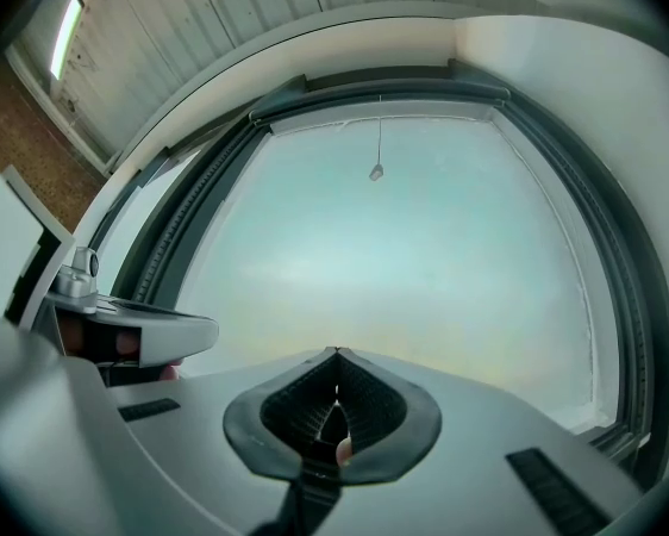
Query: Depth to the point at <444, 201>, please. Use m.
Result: about 0.266 m
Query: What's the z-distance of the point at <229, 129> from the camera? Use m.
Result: about 0.433 m
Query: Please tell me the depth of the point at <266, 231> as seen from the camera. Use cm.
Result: about 33.0 cm
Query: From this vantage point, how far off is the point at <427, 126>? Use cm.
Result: about 38.4 cm
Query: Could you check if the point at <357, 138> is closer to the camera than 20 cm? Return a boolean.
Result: false
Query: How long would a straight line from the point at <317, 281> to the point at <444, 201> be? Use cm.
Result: about 25.0 cm
